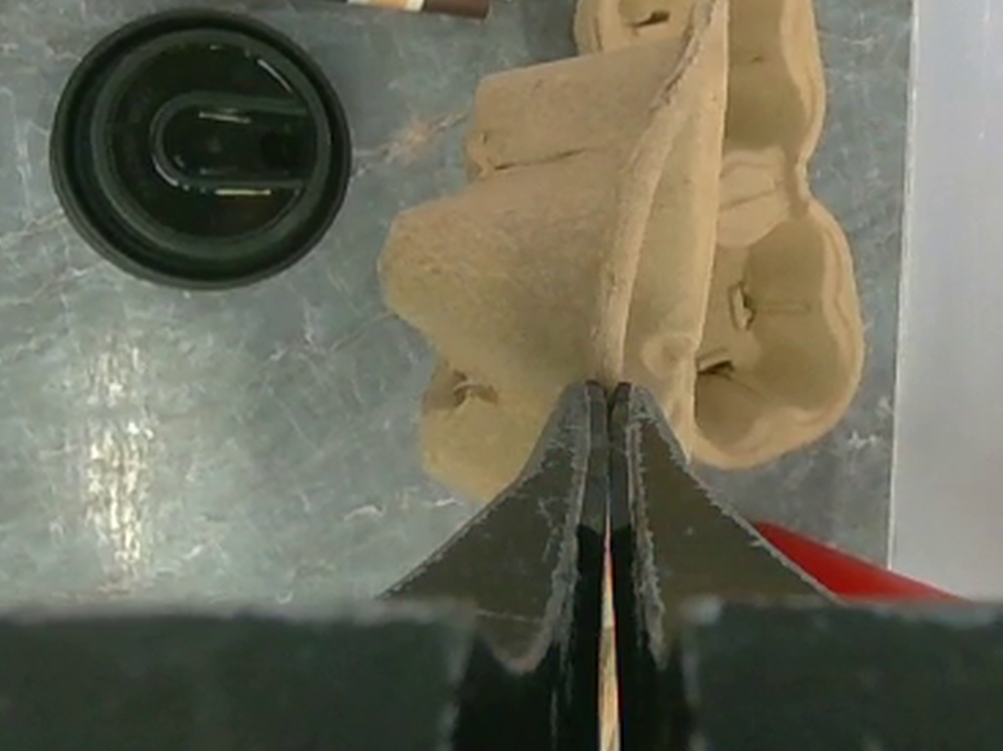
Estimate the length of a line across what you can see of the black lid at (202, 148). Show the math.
Real span ≈ 8.7 cm
Edges: (202, 12), (202, 288)
Apparent span = 288 − 12 = 276 px
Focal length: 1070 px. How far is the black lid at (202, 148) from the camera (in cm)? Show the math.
Depth = focal length × real span ÷ apparent span = 1070 × 8.7 ÷ 276 = 33.7 cm
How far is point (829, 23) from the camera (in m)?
0.519
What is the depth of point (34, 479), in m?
0.342
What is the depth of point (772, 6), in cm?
43.4
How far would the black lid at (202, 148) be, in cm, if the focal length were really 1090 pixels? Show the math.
Depth = focal length × real span ÷ apparent span = 1090 × 8.7 ÷ 276 = 34.4 cm
